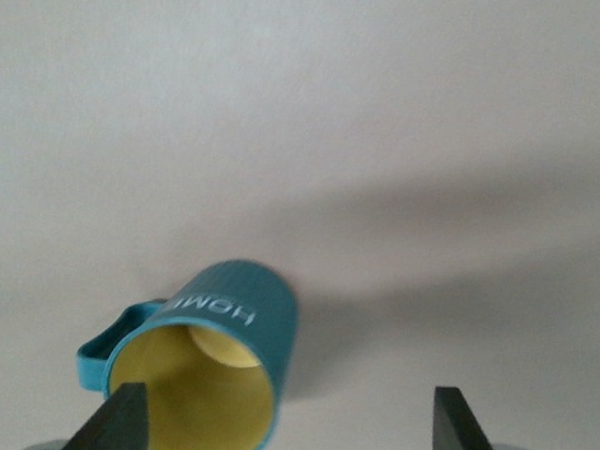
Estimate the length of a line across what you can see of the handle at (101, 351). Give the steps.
Actual size ≈ 5.7 cm
Edge pixels: (80, 383), (136, 303)
Size in the image = √((136 - 80)² + (383 - 303)²) = 98 px
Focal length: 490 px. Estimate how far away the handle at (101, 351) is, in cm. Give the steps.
Distance = focal length × actual size / size in the image = 490 × 5.7 / 98 = 28.5 cm
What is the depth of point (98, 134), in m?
0.29
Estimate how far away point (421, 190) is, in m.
0.29
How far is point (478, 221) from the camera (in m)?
0.29
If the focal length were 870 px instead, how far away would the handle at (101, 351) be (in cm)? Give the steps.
Distance = focal length × actual size / size in the image = 870 × 5.7 / 98 = 50.6 cm
